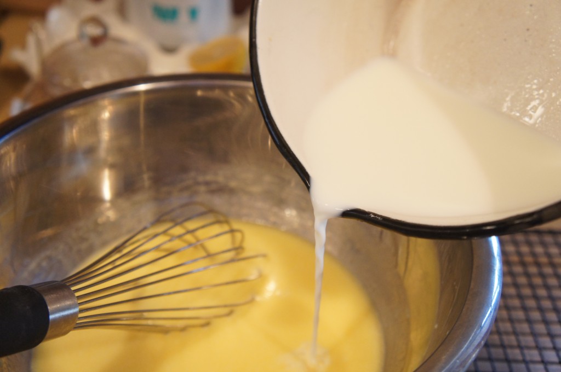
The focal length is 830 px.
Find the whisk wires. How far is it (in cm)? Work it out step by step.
Pixel: (169, 275)
Endpoints: (78, 302), (263, 255)
Apparent size = √((263 - 78)² + (302 - 255)²) = 191 px
Physical size ≈ 14.0 cm
Depth = focal length · physical size / apparent size = 830 · 14.0 / 191 = 60.8 cm
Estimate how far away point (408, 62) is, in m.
0.539
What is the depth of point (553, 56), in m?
0.487
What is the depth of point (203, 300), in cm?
59.9
